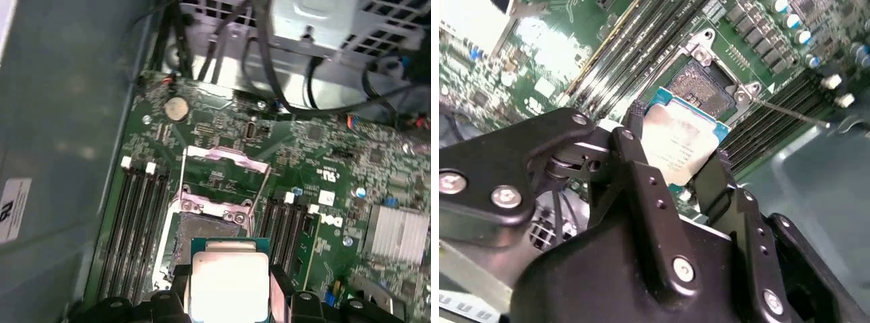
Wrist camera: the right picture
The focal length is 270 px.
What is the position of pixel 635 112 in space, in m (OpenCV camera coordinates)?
(-0.009, -0.024, 0.133)

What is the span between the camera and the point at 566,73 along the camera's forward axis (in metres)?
0.21

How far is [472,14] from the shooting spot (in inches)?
7.11

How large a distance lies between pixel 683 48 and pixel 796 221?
0.15 meters

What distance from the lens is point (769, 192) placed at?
0.729ft

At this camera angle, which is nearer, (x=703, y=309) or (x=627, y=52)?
(x=703, y=309)

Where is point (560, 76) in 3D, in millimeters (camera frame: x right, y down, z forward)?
(-74, -66, 210)

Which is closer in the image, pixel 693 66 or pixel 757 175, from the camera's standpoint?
pixel 693 66

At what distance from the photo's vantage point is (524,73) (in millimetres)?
209

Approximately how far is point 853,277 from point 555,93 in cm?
23.3

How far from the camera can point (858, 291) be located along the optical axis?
13.4cm

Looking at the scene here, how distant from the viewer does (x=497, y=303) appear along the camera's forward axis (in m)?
0.06

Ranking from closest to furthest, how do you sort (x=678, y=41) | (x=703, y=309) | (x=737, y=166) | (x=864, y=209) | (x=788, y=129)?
(x=703, y=309), (x=864, y=209), (x=678, y=41), (x=788, y=129), (x=737, y=166)

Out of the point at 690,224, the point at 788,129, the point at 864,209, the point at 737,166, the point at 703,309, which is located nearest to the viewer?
the point at 703,309

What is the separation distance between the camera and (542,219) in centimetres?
30.4

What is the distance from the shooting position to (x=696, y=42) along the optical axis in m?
0.19

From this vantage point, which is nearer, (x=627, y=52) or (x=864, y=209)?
(x=864, y=209)

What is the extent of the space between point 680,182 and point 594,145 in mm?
69

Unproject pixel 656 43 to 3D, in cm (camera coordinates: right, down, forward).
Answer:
(0.2, -8.4, 19.3)

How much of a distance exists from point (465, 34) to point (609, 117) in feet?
0.38

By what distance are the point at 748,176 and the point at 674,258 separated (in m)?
0.21

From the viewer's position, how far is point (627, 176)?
8.7 centimetres
